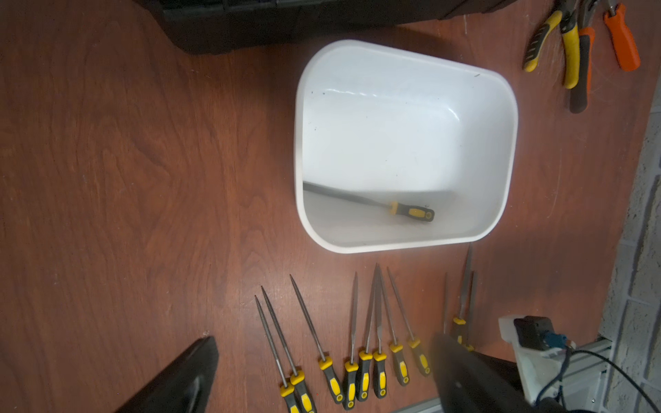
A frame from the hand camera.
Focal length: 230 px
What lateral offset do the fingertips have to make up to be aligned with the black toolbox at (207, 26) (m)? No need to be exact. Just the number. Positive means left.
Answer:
0.08
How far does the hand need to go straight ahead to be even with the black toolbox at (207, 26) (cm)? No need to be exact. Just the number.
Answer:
13
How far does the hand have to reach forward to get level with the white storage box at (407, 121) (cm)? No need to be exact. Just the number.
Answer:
23
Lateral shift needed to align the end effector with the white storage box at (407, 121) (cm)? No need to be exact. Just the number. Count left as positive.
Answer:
-10
